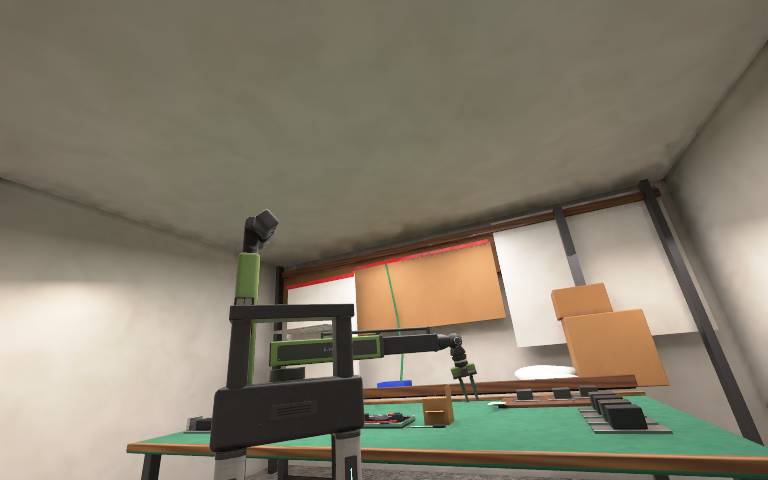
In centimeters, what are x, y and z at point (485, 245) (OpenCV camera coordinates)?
(115.2, 6.2, 360.2)

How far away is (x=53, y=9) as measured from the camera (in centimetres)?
136.7

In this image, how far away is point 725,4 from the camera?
5.208 feet

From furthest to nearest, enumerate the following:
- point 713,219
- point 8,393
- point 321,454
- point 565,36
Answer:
point 713,219, point 8,393, point 565,36, point 321,454

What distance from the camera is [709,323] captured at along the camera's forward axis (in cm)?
255.5

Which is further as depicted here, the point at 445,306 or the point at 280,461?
the point at 445,306

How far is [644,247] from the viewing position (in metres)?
2.966

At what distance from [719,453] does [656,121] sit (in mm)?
2346

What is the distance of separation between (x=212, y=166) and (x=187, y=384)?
92.92 inches

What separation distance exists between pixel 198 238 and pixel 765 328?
17.175 ft

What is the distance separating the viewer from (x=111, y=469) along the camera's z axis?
102.93 inches

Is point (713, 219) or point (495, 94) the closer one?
point (495, 94)

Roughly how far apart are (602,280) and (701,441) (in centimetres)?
218.7

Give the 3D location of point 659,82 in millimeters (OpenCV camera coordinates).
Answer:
(1767, -1010, 2037)

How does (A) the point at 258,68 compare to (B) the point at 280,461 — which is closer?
(A) the point at 258,68

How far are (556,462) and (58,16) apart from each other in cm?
268.5

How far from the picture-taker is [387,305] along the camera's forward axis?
3.878m

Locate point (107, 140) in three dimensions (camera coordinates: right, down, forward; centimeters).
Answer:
(-184.9, -66.5, 212.3)

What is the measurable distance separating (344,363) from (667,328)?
10.024ft

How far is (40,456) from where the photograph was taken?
7.458ft

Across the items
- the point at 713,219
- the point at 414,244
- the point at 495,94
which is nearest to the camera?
the point at 495,94

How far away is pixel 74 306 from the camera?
2.624 m

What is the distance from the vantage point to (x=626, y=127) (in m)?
2.439
